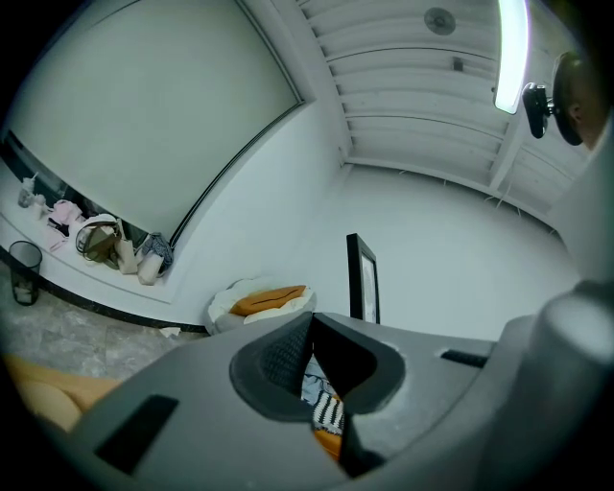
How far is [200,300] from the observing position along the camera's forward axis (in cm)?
98.9

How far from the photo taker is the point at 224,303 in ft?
3.213

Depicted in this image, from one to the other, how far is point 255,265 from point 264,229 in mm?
358

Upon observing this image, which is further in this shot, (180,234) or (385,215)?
(385,215)

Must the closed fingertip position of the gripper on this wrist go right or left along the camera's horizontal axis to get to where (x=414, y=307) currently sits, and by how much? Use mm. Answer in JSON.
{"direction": "right", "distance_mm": 881}

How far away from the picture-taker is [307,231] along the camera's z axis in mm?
1735

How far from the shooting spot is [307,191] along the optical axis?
1.569m

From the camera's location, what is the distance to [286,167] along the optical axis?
4.088ft

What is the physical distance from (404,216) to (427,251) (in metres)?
0.439

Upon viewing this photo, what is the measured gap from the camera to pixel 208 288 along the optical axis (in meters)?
1.031

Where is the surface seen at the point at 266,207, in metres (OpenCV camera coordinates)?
(-0.377, -0.315, 1.231)

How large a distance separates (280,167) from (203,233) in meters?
0.841

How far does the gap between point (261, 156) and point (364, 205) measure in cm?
119.4

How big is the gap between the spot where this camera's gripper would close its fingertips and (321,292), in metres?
1.337

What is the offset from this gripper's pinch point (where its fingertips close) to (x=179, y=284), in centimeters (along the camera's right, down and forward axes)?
(-95.2, 24.9, 72.3)

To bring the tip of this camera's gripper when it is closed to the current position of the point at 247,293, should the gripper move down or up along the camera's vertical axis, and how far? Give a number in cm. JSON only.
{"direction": "down", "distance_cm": 39.2}

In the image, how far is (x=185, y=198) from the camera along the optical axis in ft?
2.991

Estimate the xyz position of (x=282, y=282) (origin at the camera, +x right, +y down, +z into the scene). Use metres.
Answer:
(-0.292, 0.434, 1.553)

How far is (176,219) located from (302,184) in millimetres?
1222

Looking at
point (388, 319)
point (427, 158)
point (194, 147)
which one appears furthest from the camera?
point (427, 158)

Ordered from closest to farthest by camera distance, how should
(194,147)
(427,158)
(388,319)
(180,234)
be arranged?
1. (194,147)
2. (180,234)
3. (388,319)
4. (427,158)

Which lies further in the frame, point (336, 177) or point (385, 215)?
point (336, 177)

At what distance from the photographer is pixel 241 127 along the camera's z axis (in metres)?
0.988

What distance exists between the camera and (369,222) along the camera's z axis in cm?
148.6

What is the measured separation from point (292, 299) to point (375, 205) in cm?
132.9

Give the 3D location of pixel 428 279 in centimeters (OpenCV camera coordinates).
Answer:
(104.4, 31.9, 104.0)
